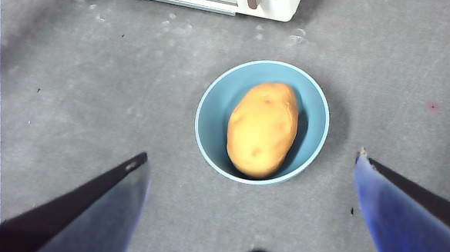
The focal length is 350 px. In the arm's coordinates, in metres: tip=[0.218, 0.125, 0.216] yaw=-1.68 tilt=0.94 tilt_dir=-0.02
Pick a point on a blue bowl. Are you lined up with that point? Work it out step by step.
Blue bowl: pixel (211, 113)
Spot straight below the gripper: (280, 247)
Error right in the picture ≈ -0.059 m
Error up in the picture ≈ 0.115 m
Picture right, in the arm's axes = (cos(yaw), sin(yaw)) = (cos(-1.68), sin(-1.68)) = (-0.109, -0.994)
Picture up, in the arm's axes = (-sin(yaw), cos(yaw)) = (0.994, -0.109)
Move = error right * picture right + error up * picture up = -0.059 * (-0.109, -0.994) + 0.115 * (0.994, -0.109) = (0.121, 0.046) m
Target = tip + move = (0.218, 0.125) + (0.121, 0.046) = (0.339, 0.171) m
Distance to move = sqrt(0.121^2 + 0.046^2) = 0.129 m
Lined up (within 0.02 m)? 0.129 >= 0.02, so no
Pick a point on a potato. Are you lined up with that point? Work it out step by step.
Potato: pixel (263, 130)
Spot straight below the gripper: (280, 247)
Error right in the picture ≈ -0.007 m
Error up in the picture ≈ 0.085 m
Picture right, in the arm's axes = (cos(yaw), sin(yaw)) = (cos(-1.68), sin(-1.68)) = (-0.109, -0.994)
Picture up, in the arm's axes = (-sin(yaw), cos(yaw)) = (0.994, -0.109)
Move = error right * picture right + error up * picture up = -0.007 * (-0.109, -0.994) + 0.085 * (0.994, -0.109) = (0.085, -0.002) m
Target = tip + move = (0.218, 0.125) + (0.085, -0.002) = (0.303, 0.123) m
Distance to move = sqrt(0.085^2 + (-0.002)^2) = 0.085 m
Lined up (within 0.02 m)? 0.085 >= 0.02, so no
